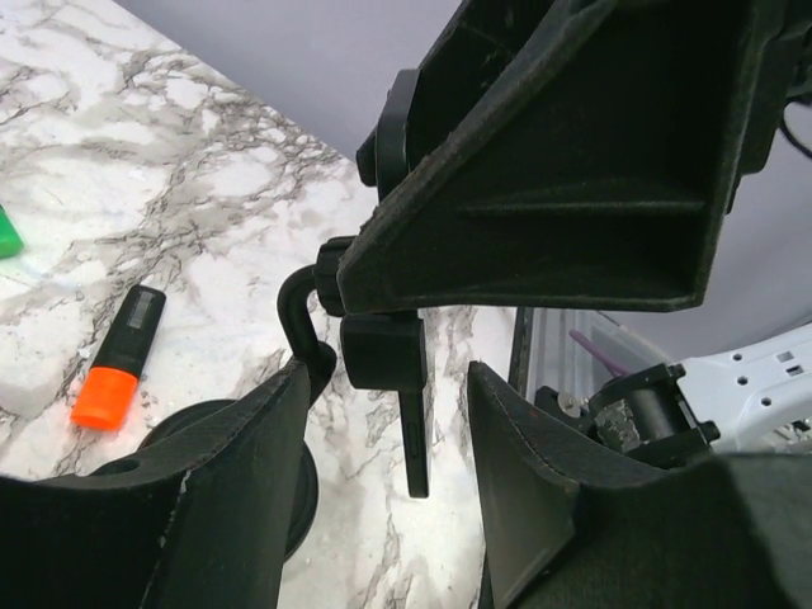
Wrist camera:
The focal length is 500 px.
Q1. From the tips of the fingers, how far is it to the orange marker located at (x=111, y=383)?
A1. 22.2 centimeters from the fingertips.

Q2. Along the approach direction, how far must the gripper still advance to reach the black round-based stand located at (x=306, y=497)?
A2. 2.9 centimeters ahead.

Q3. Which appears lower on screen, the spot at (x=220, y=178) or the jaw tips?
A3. The jaw tips are lower in the picture.

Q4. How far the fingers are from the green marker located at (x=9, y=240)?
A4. About 30.5 centimeters.

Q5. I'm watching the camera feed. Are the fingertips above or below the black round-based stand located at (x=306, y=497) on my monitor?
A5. The fingertips appear above the black round-based stand located at (x=306, y=497) in the photo.

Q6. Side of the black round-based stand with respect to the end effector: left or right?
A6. Left!

